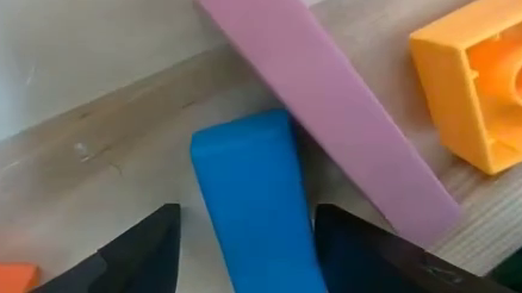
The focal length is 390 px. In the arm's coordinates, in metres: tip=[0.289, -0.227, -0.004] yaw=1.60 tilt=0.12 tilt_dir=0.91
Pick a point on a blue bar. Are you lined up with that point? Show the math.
Blue bar: pixel (261, 232)
Where the gripper would land: (250, 218)
Offset right in the picture ≈ 0.001 m
Offset up in the picture ≈ 0.004 m
Picture right, in the arm's axes = (cos(yaw), sin(yaw)) = (cos(1.60), sin(1.60)) = (-0.029, 1.000)
Picture up, in the arm's axes = (-sin(yaw), cos(yaw)) = (-1.000, -0.029)
Move = offset right * picture right + offset up * picture up = 0.001 * (-0.029, 1.000) + 0.004 * (-1.000, -0.029) = (-0.004, 0.001) m
Goal = tip + move = (0.289, -0.227) + (-0.004, 0.001) = (0.285, -0.226) m
Distance to move = sqrt((-0.004)^2 + 0.001^2) = 0.004 m
Lined up (within 0.02 m)? 0.004 < 0.02, so yes
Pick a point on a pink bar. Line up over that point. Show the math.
Pink bar: pixel (324, 112)
Where the gripper would land: (250, 218)
Offset right in the picture ≈ 0.013 m
Offset up in the picture ≈ 0.036 m
Picture right, in the arm's axes = (cos(yaw), sin(yaw)) = (cos(1.60), sin(1.60)) = (-0.029, 1.000)
Picture up, in the arm's axes = (-sin(yaw), cos(yaw)) = (-1.000, -0.029)
Move = offset right * picture right + offset up * picture up = 0.013 * (-0.029, 1.000) + 0.036 * (-1.000, -0.029) = (-0.036, 0.012) m
Goal = tip + move = (0.289, -0.227) + (-0.036, 0.012) = (0.253, -0.215) m
Distance to move = sqrt((-0.036)^2 + 0.012^2) = 0.038 m
Lined up to begin with (within 0.02 m)? 0.038 >= 0.02, so no
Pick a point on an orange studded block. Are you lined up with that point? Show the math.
Orange studded block: pixel (509, 47)
Where the gripper would land: (250, 218)
Offset right in the picture ≈ 0.049 m
Offset up in the picture ≈ 0.050 m
Picture right, in the arm's axes = (cos(yaw), sin(yaw)) = (cos(1.60), sin(1.60)) = (-0.029, 1.000)
Picture up, in the arm's axes = (-sin(yaw), cos(yaw)) = (-1.000, -0.029)
Move = offset right * picture right + offset up * picture up = 0.049 * (-0.029, 1.000) + 0.050 * (-1.000, -0.029) = (-0.051, 0.048) m
Goal = tip + move = (0.289, -0.227) + (-0.051, 0.048) = (0.238, -0.179) m
Distance to move = sqrt((-0.051)^2 + 0.048^2) = 0.070 m
Lined up (within 0.02 m)? 0.070 >= 0.02, so no
